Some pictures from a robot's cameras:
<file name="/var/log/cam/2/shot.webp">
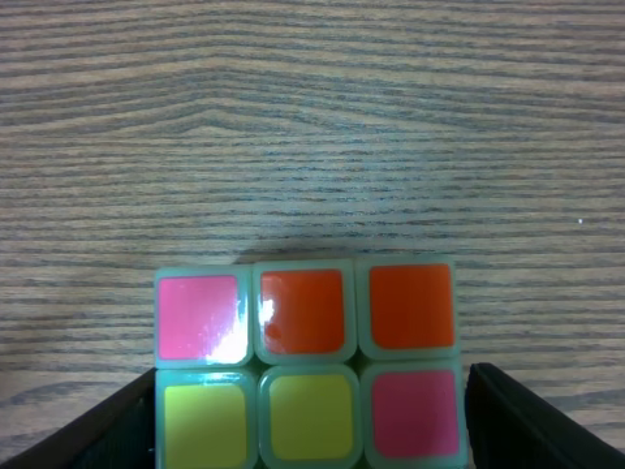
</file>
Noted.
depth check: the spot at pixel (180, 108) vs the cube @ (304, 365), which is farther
the spot at pixel (180, 108)
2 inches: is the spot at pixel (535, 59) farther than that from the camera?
yes
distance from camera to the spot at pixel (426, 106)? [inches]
5 inches
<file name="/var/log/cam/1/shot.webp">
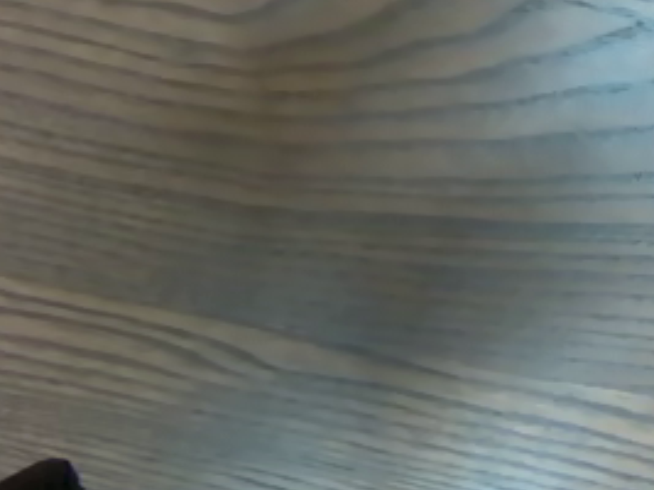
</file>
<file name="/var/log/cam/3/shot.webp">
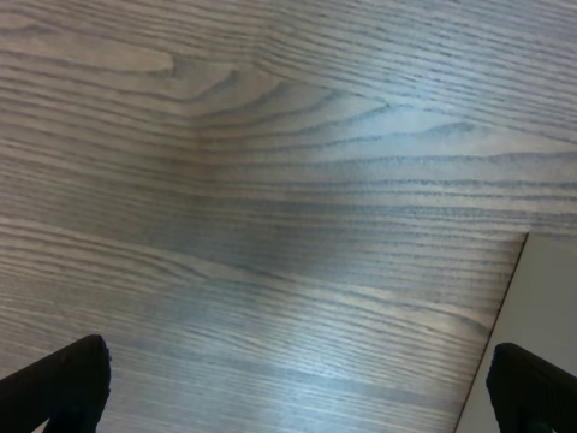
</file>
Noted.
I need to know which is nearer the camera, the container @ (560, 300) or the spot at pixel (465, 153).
the container @ (560, 300)
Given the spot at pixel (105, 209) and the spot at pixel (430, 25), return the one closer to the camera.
the spot at pixel (430, 25)
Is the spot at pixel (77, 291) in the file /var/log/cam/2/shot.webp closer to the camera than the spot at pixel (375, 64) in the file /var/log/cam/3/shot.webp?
yes
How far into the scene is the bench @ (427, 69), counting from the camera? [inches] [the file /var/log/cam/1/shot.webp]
10 inches
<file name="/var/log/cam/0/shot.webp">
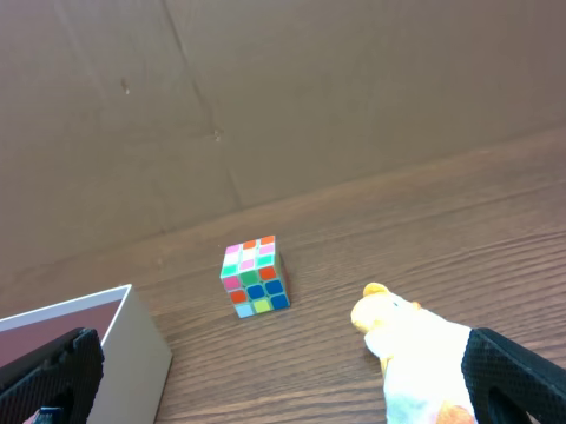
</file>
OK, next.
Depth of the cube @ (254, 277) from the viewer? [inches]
15 inches
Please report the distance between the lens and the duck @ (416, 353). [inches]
9 inches
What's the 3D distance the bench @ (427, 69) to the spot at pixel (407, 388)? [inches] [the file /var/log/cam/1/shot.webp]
4 inches
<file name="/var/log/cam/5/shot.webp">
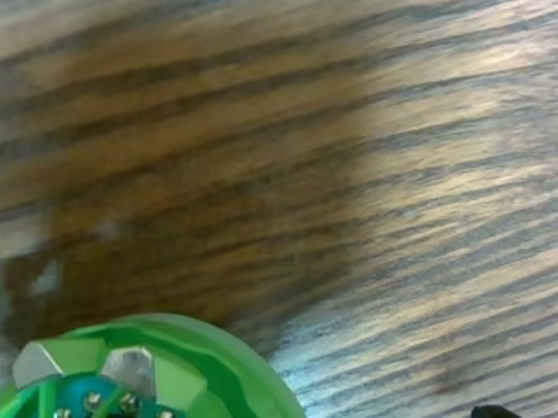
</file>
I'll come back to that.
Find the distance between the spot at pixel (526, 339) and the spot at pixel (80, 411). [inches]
3 inches
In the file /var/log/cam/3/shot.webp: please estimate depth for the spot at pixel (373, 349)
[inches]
11 inches
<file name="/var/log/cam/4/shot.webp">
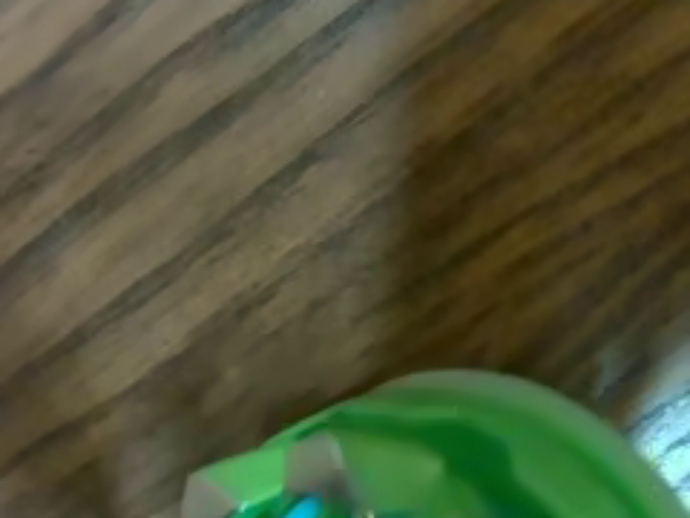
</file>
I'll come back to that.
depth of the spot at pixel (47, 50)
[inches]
4 inches
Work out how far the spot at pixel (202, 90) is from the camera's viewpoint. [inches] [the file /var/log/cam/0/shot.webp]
22 inches
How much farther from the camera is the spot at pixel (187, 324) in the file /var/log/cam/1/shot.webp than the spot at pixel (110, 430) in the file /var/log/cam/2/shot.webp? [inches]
8 inches
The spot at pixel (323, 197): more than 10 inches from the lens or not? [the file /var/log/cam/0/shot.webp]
yes
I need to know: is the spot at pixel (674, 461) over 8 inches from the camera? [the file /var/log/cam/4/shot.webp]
no
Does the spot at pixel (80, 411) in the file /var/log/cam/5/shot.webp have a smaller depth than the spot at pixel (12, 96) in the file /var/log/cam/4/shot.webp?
yes
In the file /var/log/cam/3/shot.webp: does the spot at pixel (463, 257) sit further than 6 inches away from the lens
yes
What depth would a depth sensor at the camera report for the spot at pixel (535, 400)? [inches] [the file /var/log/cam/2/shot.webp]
3 inches
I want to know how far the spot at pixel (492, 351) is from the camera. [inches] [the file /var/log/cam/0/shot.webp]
3 inches
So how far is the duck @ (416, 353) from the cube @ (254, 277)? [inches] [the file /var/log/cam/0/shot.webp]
7 inches
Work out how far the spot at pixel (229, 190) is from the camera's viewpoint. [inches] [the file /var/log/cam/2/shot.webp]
5 inches
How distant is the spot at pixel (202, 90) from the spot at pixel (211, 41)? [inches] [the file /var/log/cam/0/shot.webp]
3 inches
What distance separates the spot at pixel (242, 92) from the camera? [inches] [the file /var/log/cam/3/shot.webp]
9 inches
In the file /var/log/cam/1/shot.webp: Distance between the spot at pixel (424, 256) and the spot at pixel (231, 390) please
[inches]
3 inches
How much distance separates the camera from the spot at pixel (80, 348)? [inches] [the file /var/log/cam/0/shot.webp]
3 inches
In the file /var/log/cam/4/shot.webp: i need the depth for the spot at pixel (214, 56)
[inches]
4 inches
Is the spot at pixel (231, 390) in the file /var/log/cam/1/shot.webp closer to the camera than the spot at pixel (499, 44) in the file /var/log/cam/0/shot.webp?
yes
